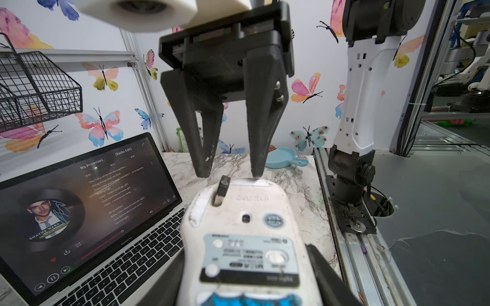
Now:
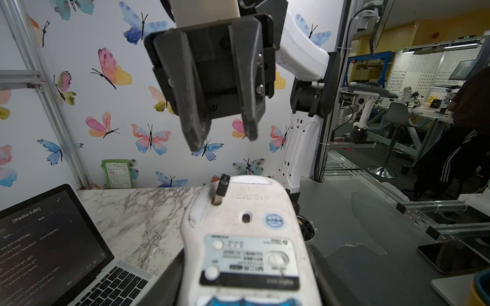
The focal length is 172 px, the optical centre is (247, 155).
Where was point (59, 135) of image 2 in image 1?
[148, 105]
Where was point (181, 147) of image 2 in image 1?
[239, 117]
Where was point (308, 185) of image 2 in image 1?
[387, 159]
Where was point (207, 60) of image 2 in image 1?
moved
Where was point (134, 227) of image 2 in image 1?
[199, 181]
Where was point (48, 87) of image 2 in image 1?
[140, 65]
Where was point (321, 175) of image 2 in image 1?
[407, 147]
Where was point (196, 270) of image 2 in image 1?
on the gripper
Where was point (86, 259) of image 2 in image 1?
[163, 197]
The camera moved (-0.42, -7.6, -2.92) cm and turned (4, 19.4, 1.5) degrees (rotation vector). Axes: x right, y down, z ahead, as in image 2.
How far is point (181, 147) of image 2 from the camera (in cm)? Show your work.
Same point in image 1: (239, 117)
Lens distortion: small
Corrected for the turn = (239, 117) rotated by (-4, -19.4, -1.5) degrees = (177, 128)
Parallax in y = 128 − 147 = -19 px
Pixels from centre = 128 − 155 = -27 px
Depth = (focal length × move down − pixels from centre × move ahead) / parallax = (172 × (-7.6) − (-27) × (-2.92)) / (-19) = (-1307.2 − 78.84) / (-19) = -1386.04 / (-19) = 72.9 cm
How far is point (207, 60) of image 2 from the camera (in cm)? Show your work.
Same point in image 1: it moved, so can't triangulate
Depth ≈ 11.9 cm
